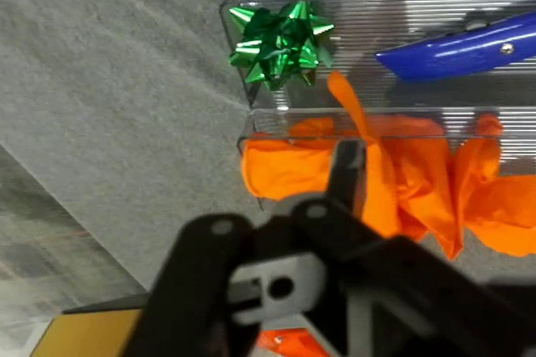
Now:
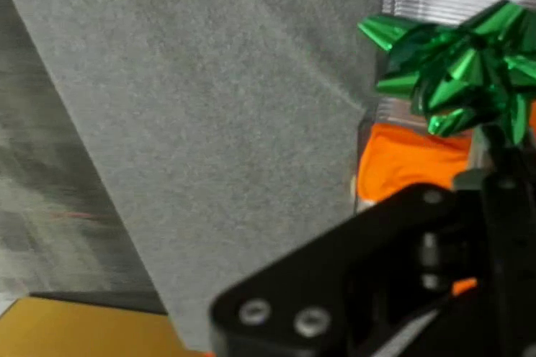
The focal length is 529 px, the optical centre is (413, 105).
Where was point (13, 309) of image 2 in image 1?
[51, 328]
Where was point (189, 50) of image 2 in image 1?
[105, 95]
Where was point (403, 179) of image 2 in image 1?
[279, 177]
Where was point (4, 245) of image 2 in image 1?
[26, 274]
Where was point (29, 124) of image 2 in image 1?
[14, 161]
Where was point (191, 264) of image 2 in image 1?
hidden
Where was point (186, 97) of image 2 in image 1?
[117, 134]
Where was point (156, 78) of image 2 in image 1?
[86, 123]
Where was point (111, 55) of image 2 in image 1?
[41, 112]
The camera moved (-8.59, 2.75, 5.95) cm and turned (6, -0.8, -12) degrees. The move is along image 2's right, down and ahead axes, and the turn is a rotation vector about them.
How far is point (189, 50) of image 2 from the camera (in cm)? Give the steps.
In image 1: (105, 95)
Lens distortion: small
Corrected for the turn = (105, 95) rotated by (-6, 0.8, 12) degrees = (119, 87)
Disparity in x = 119 - 189 = -70 px
Pixels from centre = 119 - 413 = -294 px
Depth = (focal length * move right - pixels from centre * move ahead) / disparity = (529 * (-8.59) - (-294) * 5.95) / (-70) = (-4544.11 - (-1749.3)) / (-70) = -2794.81 / (-70) = 39.9 cm
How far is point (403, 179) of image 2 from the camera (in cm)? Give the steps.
In image 1: (279, 177)
Lens distortion: small
Corrected for the turn = (279, 177) rotated by (-6, 0.8, 12) degrees = (267, 204)
Disparity in x = 267 - 403 = -136 px
Pixels from centre = 267 - 413 = -146 px
Depth = (focal length * move right - pixels from centre * move ahead) / disparity = (529 * (-8.59) - (-146) * 5.95) / (-136) = (-4544.11 - (-868.7)) / (-136) = -3675.41 / (-136) = 27.0 cm
